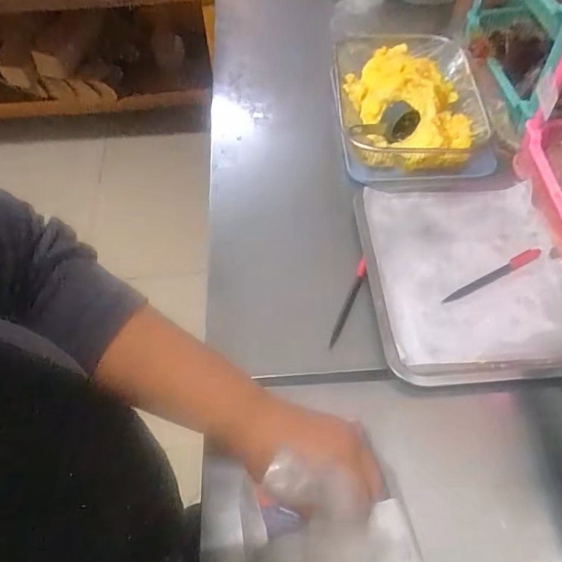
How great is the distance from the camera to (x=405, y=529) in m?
0.376

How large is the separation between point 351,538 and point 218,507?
15.2 cm

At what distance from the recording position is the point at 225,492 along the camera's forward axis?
1.545ft

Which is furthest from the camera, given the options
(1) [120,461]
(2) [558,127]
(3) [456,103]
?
(3) [456,103]

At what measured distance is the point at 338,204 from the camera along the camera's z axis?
668 mm

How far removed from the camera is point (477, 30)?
2.541 feet

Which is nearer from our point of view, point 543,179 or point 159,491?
point 159,491

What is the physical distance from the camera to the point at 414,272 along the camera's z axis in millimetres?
590

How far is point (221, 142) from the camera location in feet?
3.456

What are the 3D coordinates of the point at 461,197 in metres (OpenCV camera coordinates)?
(0.244, -0.112, 0.642)

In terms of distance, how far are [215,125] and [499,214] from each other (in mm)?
667

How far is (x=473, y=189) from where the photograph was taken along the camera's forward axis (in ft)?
2.124

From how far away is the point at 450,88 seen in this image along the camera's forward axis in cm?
71.3

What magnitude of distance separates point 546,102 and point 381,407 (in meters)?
0.453

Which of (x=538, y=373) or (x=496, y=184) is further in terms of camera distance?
(x=496, y=184)

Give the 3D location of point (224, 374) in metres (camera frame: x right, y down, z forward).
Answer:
(-0.043, 0.073, 0.367)

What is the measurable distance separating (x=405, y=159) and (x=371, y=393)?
1.078ft

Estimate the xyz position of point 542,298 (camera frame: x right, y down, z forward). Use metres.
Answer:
(0.310, 0.021, 0.553)

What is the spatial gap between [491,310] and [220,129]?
74.0 cm

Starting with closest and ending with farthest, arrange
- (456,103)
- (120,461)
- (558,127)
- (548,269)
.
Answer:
(120,461) → (548,269) → (558,127) → (456,103)

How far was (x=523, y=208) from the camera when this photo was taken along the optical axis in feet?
2.003

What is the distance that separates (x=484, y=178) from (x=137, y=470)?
0.571 metres

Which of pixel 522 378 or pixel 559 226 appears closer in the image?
pixel 522 378
